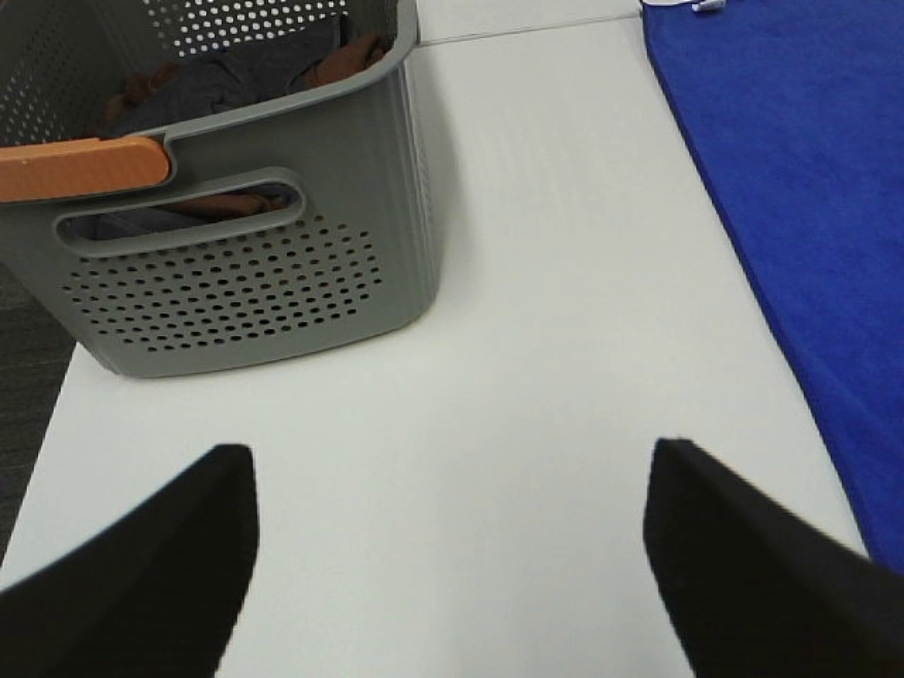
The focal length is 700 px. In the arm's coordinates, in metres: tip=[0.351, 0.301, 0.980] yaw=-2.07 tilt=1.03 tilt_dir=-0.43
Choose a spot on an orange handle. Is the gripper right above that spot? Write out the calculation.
Orange handle: pixel (76, 167)
Spot straight below the gripper: below the picture
Offset right in the picture: about -0.170 m
Offset up in the picture: about 0.188 m
Picture right, in the arm's axes = (cos(yaw), sin(yaw)) = (cos(-2.07), sin(-2.07)) = (-0.479, -0.878)
Picture up, in the arm's axes = (-sin(yaw), cos(yaw)) = (0.878, -0.479)
Move = offset right * picture right + offset up * picture up = -0.170 * (-0.479, -0.878) + 0.188 * (0.878, -0.479) = (0.246, 0.059) m
Goal = tip + move = (0.351, 0.301) + (0.246, 0.059) = (0.597, 0.360) m
Distance to move = sqrt(0.246^2 + 0.059^2) = 0.253 m
Lined up (within 0.02 m)? 0.253 >= 0.02, so no
